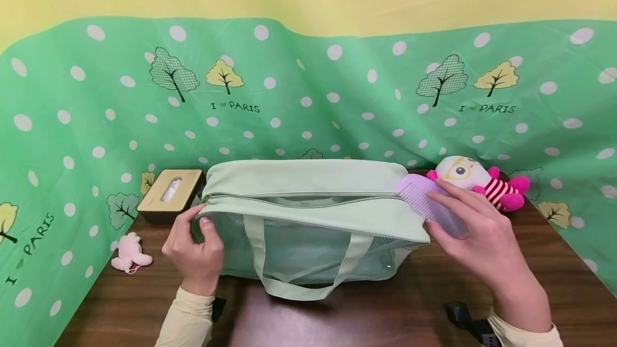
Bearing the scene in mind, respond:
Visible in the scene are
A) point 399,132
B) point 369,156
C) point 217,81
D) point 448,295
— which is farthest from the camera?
point 369,156

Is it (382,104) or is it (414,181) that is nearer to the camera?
(414,181)

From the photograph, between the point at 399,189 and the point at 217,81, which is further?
the point at 217,81

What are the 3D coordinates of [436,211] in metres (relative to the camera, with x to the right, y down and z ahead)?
(0.178, 0.058, 0.353)

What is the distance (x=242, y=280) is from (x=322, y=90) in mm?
478

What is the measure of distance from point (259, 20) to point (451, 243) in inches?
19.44

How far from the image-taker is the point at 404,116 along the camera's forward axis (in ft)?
1.91

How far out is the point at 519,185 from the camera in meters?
0.60

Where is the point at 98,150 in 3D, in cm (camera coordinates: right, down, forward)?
(-44.6, -5.5, 51.1)

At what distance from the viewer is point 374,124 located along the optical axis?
588 millimetres

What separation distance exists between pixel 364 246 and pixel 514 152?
1.926 feet

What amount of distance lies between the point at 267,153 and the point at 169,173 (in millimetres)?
270

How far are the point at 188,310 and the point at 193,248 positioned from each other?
0.09 metres

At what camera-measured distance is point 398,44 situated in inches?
19.29

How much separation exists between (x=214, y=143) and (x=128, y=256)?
34.9 centimetres

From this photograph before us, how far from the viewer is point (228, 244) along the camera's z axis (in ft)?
1.58

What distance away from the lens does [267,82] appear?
532 mm

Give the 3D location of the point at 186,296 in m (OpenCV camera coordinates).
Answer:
(-0.168, 0.188, 0.333)

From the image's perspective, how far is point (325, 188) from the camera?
14.82 inches

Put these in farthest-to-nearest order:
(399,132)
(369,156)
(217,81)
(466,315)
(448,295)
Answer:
(369,156) → (399,132) → (217,81) → (448,295) → (466,315)

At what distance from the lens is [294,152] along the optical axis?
68.7 cm

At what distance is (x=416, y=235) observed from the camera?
323 mm

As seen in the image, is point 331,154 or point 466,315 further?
point 331,154
